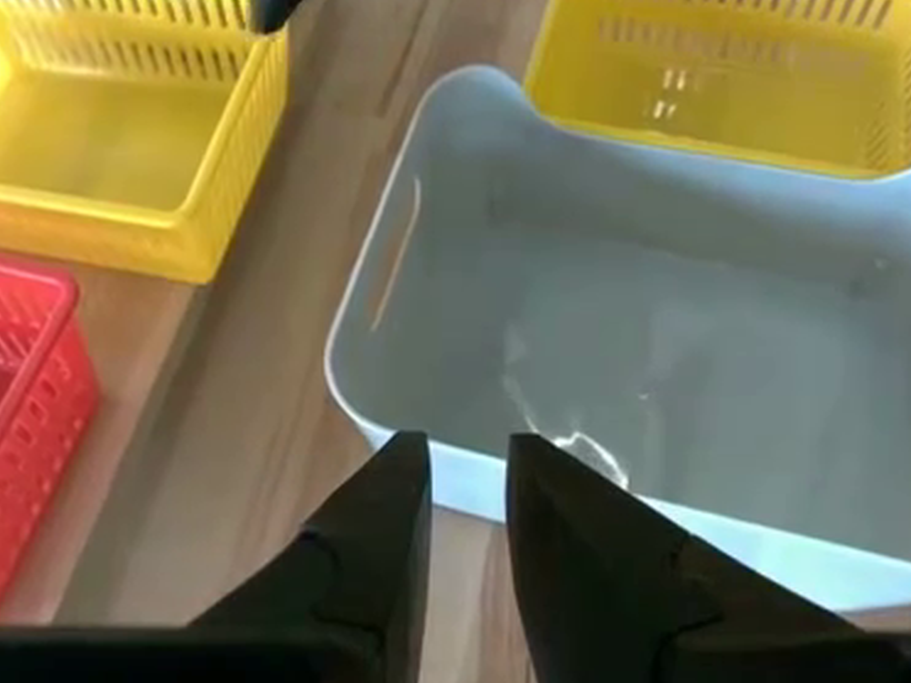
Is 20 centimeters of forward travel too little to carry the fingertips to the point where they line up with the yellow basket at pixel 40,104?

yep

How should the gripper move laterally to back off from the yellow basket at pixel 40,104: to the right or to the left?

right

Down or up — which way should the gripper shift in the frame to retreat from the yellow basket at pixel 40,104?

down

